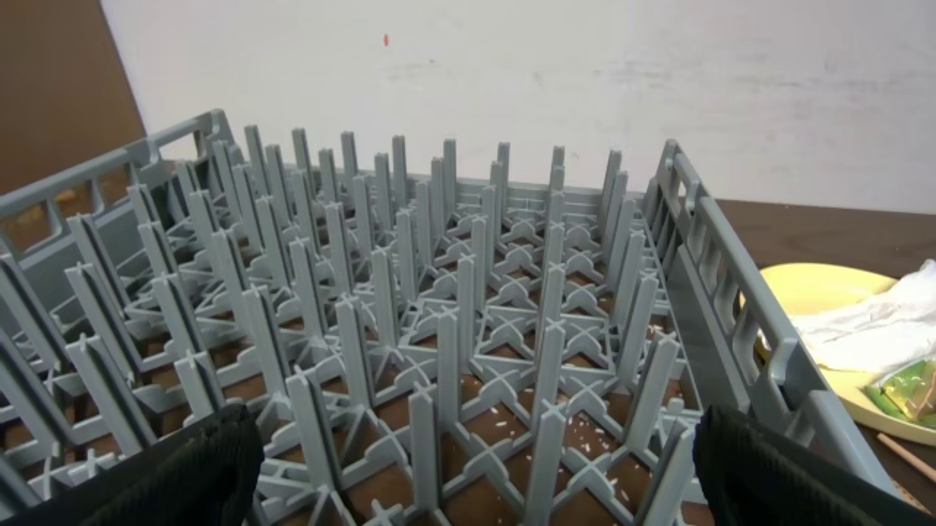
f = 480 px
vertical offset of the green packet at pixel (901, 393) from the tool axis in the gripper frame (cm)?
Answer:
down by 13.4 centimetres
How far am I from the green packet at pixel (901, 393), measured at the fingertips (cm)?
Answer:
34.8 centimetres
